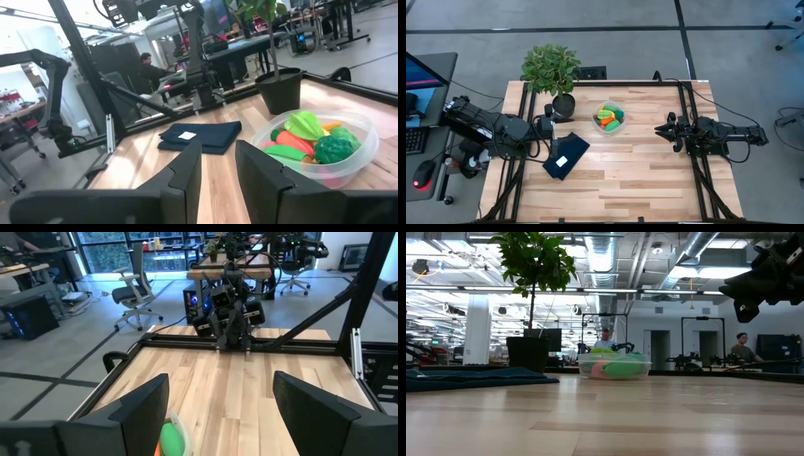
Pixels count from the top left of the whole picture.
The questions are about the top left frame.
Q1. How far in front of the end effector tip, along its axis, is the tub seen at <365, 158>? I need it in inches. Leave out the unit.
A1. 5.0

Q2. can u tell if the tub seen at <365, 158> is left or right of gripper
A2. right

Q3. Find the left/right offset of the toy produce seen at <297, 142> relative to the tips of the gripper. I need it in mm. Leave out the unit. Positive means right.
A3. 154

